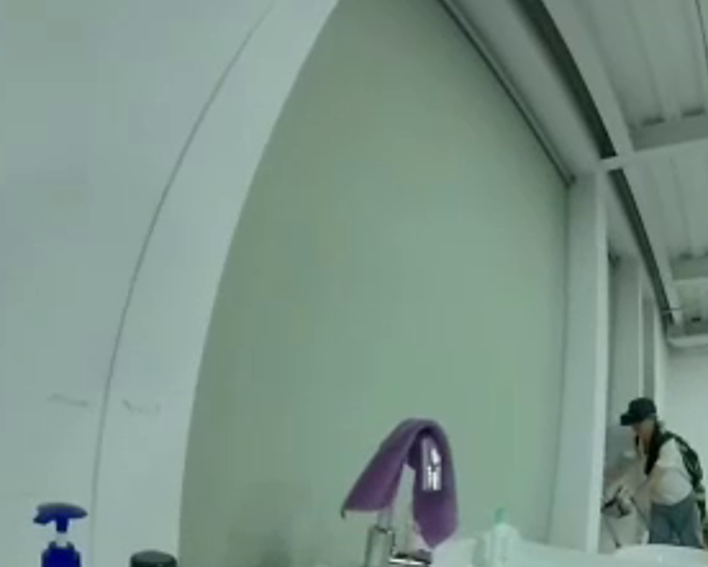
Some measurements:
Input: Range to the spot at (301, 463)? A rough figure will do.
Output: about 2 feet
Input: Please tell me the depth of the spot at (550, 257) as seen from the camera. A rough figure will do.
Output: about 5 feet
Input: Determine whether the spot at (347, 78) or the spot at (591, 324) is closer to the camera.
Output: the spot at (347, 78)
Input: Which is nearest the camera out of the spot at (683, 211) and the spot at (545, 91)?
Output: the spot at (545, 91)
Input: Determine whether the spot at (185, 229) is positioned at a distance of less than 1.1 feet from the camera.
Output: no
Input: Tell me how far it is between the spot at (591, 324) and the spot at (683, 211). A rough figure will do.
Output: about 5 feet
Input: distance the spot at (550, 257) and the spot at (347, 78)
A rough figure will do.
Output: about 4 feet
